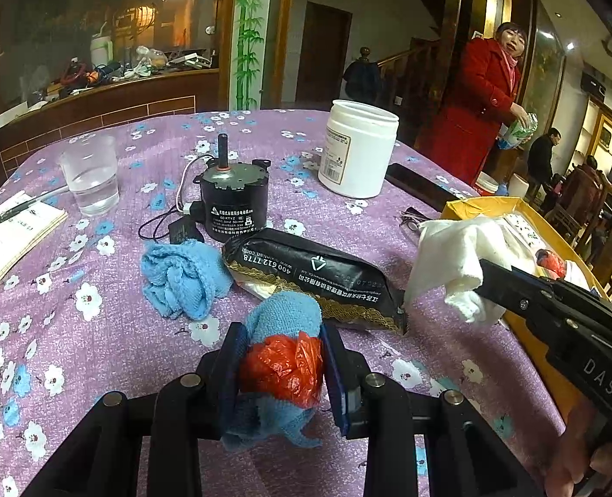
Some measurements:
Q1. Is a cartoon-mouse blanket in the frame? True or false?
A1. False.

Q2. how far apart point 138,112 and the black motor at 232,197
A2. 92.6 cm.

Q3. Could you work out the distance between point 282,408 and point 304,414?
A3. 1.1 cm.

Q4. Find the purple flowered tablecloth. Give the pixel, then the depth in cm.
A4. 77,366, 10.4 cm

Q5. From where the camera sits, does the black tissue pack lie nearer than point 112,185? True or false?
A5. True.

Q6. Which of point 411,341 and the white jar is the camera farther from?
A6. The white jar.

